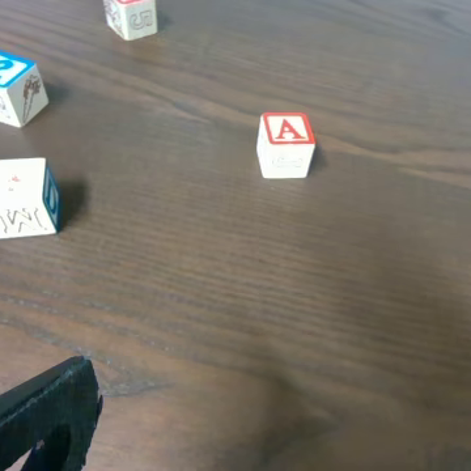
Question: Which way in the image would the drawing at (x=32, y=84) need to slide to cover the pale cube at (x=139, y=26), right or left?
1) left
2) right
Answer: 2

Question: Which side border of the image, right or left, has less space between it and the block at (x=15, y=202)?
1) right
2) left
Answer: 2

Question: Packing a shelf left to right in the order shown in the photo, does the drawing at (x=32, y=84) go in after or before the pale cube at (x=139, y=26)?
1) before
2) after
Answer: 1

Question: As a diptych made by cutting this image in two, which panel omits the block at (x=15, y=202), left or right?
1) right
2) left
Answer: 1

